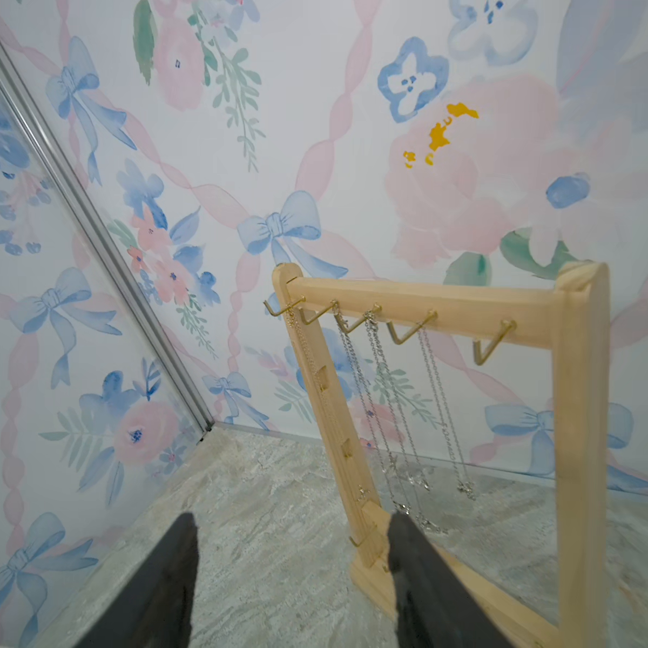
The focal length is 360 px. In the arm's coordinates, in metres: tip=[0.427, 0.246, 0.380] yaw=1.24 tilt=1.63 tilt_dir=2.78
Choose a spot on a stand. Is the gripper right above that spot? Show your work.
Stand: pixel (579, 420)
Going straight down, the gripper lands: below the image
Error right in the image ≈ 0.111 m
Error up in the image ≈ 0.066 m
Image right, in the arm's axes = (cos(yaw), sin(yaw)) = (cos(1.24), sin(1.24)) = (0.325, 0.946)
Image up, in the arm's axes = (-sin(yaw), cos(yaw)) = (-0.946, 0.325)
Move = error right × image right + error up × image up = 0.111 × (0.325, 0.946) + 0.066 × (-0.946, 0.325) = (-0.026, 0.126) m
Target = tip + move = (0.427, 0.246) + (-0.026, 0.126) = (0.401, 0.372) m
Distance to move = √((-0.026)² + 0.126²) = 0.129 m
Lined up (within 0.02 m)? 0.129 ≥ 0.02, so no
